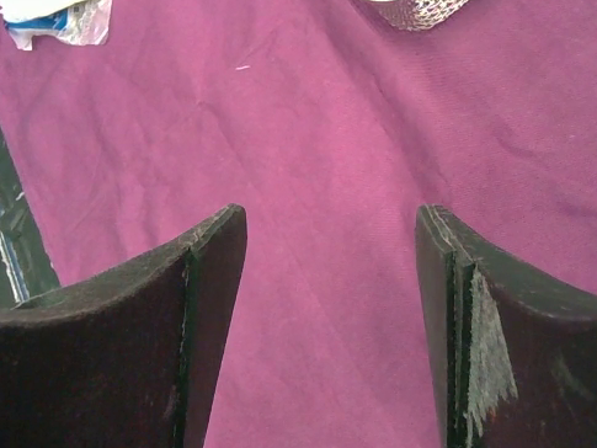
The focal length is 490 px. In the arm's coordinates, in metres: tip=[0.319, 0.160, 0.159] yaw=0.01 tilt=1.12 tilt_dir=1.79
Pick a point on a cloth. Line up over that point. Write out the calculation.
Cloth: at (571, 113)
Where the gripper would land: (434, 231)
Gap right in the picture ≈ 0.078 m
Gap up in the picture ≈ 0.059 m
Picture right, in the arm's axes = (cos(yaw), sin(yaw)) = (cos(0.01), sin(0.01)) = (1.000, 0.010)
Picture up, in the arm's axes = (-sin(yaw), cos(yaw)) = (-0.010, 1.000)
Move = gap right * picture right + gap up * picture up = 0.078 * (1.000, 0.010) + 0.059 * (-0.010, 1.000) = (0.077, 0.060) m
New position = tip + move = (0.319, 0.160) + (0.077, 0.060) = (0.396, 0.220) m
Distance to move = sqrt(0.077^2 + 0.060^2) = 0.098 m
Lined up to begin with (within 0.02 m)? 0.098 >= 0.02, so no
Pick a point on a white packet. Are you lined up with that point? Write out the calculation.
White packet: at (81, 24)
Where the gripper would land: (434, 231)
Gap right in the picture ≈ -0.288 m
Gap up in the picture ≈ 0.177 m
Picture right, in the arm's axes = (cos(yaw), sin(yaw)) = (cos(0.01), sin(0.01)) = (1.000, 0.010)
Picture up, in the arm's axes = (-sin(yaw), cos(yaw)) = (-0.010, 1.000)
Move = gap right * picture right + gap up * picture up = -0.288 * (1.000, 0.010) + 0.177 * (-0.010, 1.000) = (-0.290, 0.174) m
New position = tip + move = (0.319, 0.160) + (-0.290, 0.174) = (0.029, 0.334) m
Distance to move = sqrt((-0.290)^2 + 0.174^2) = 0.338 m
Lined up (within 0.02 m)? 0.338 >= 0.02, so no
